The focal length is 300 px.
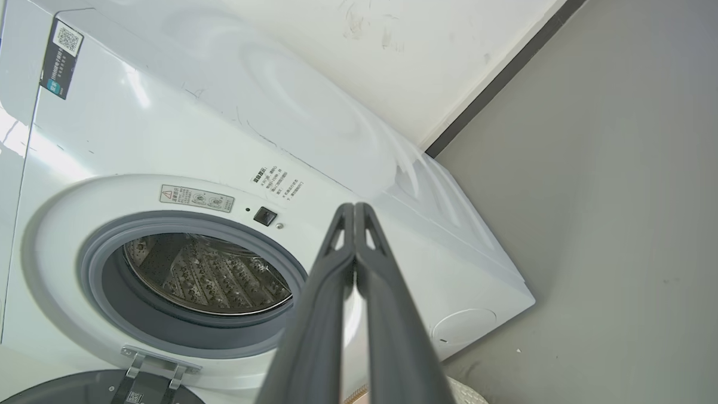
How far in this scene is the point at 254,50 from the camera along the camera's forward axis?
0.477 m

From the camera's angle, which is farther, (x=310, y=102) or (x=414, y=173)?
(x=414, y=173)

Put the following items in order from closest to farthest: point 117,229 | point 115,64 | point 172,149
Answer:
point 115,64
point 172,149
point 117,229

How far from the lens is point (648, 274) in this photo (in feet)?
1.343

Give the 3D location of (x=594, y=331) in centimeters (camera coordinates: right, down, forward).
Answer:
(34.6, 19.1, 43.1)

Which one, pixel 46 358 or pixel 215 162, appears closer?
pixel 215 162

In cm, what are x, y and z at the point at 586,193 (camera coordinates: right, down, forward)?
(41.3, -1.6, 53.5)

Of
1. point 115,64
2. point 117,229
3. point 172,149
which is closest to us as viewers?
point 115,64

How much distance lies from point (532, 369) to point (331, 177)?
0.455 m

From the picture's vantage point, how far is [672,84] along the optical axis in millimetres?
485

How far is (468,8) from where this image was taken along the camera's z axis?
746 millimetres

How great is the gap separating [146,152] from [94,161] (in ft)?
0.191

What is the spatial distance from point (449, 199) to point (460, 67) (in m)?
0.440

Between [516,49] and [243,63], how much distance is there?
0.751m

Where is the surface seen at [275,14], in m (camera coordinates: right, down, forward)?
(-0.214, -0.481, 0.729)

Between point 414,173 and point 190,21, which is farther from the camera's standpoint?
point 414,173

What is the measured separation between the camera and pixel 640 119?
510mm

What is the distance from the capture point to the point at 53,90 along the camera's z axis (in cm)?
24.4

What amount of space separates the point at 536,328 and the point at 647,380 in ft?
0.510

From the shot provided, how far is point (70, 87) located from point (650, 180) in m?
0.752

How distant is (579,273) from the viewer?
485mm

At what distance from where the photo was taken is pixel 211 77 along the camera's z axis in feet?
1.011

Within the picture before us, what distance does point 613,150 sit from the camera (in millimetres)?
526
